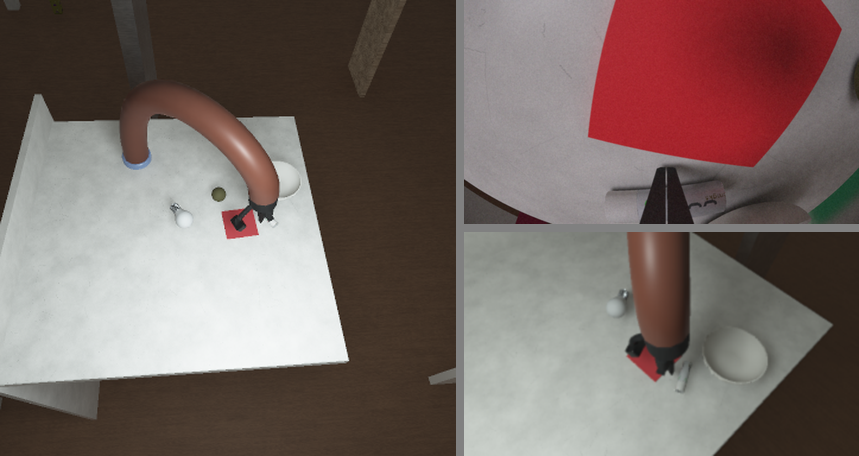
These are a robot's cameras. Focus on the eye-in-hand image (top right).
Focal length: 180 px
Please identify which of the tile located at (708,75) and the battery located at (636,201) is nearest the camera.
The tile.
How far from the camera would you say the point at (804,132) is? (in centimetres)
8.7 cm.
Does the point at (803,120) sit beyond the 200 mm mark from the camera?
No.
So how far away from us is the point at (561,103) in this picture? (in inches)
2.6 in.
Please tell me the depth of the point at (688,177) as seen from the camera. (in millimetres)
99 mm.
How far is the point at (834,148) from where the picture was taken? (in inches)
4.3 in.
